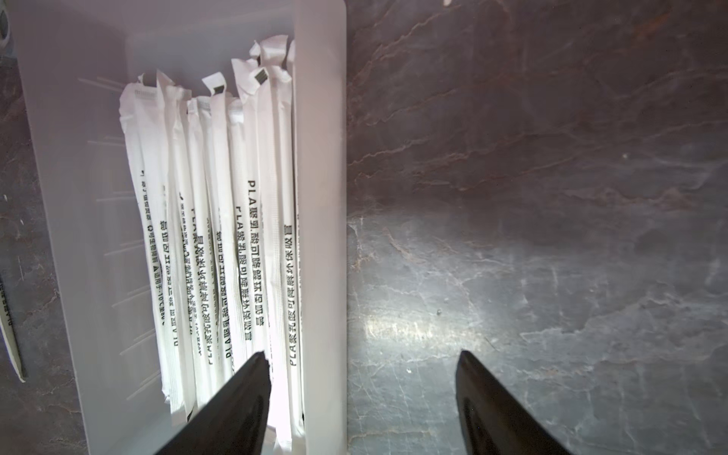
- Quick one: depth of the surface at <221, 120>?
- Estimated at 162 mm.
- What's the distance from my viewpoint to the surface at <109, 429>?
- Around 182 mm.
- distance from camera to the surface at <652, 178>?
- I'd estimate 119 mm.
